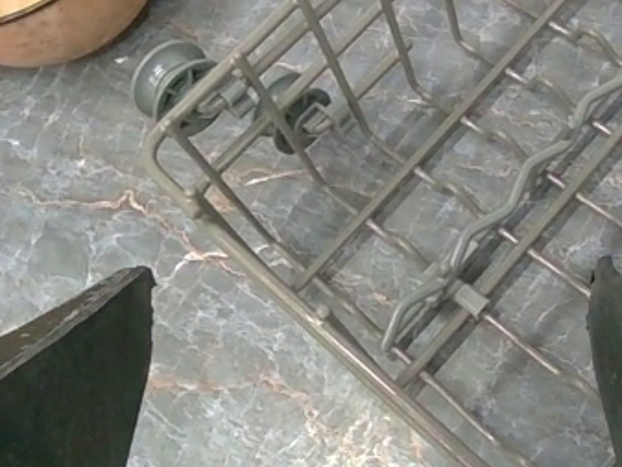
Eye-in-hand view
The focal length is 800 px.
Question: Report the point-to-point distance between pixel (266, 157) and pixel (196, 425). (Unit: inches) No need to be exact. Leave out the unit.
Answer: 5

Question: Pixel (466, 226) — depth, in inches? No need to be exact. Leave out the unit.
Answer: 12

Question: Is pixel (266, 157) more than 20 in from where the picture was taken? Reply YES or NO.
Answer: NO

